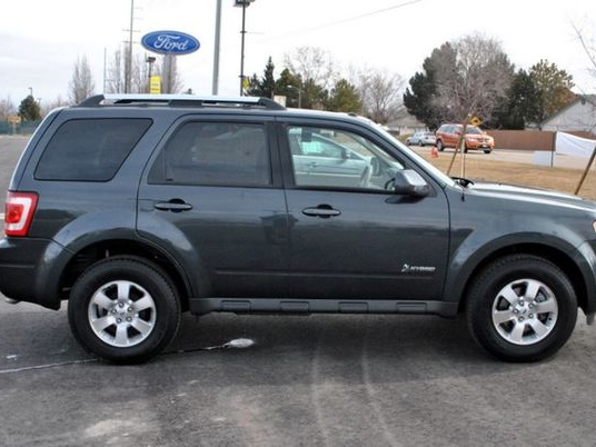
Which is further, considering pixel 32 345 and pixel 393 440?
pixel 32 345

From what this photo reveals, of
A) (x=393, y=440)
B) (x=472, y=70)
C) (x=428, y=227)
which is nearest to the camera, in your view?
(x=393, y=440)

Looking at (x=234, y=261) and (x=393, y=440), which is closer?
(x=393, y=440)

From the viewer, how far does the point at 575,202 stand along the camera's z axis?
5.30 metres

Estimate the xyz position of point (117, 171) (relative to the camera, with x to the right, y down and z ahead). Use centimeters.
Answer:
(-129, -37, 503)

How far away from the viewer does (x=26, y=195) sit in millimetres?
4961

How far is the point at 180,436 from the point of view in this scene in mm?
3878

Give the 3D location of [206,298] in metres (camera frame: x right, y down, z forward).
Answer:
(-0.66, 0.54, 5.05)

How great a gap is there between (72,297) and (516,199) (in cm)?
324

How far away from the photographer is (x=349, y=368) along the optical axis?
499cm

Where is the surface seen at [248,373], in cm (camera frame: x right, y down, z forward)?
(-34, 104, 489)

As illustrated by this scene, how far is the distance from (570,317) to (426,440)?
180cm

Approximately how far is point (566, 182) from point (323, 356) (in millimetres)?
17430

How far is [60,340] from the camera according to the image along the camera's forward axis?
220 inches

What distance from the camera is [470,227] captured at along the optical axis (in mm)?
4963

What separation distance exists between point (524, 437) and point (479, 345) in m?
1.26

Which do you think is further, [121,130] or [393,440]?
[121,130]

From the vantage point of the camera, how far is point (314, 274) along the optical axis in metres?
5.00

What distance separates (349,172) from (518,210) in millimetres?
1235

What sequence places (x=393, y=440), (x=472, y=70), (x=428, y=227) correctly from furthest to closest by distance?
(x=472, y=70)
(x=428, y=227)
(x=393, y=440)

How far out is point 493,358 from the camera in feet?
17.0

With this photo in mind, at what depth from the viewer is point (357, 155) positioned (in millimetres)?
5188

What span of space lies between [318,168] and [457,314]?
1.49 meters
